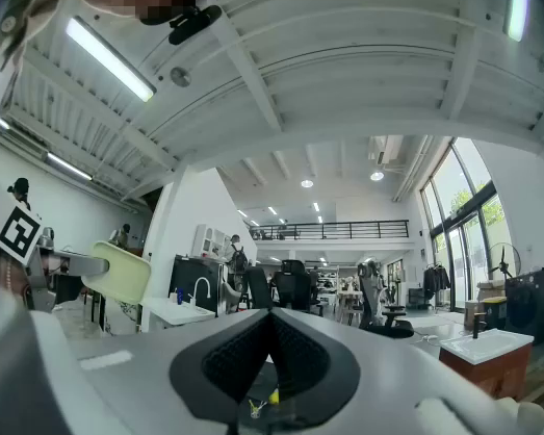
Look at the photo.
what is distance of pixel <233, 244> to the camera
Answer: Around 3.25 meters
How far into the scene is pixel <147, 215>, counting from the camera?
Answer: Around 4.04 meters
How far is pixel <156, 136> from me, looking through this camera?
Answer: Around 1.90 meters
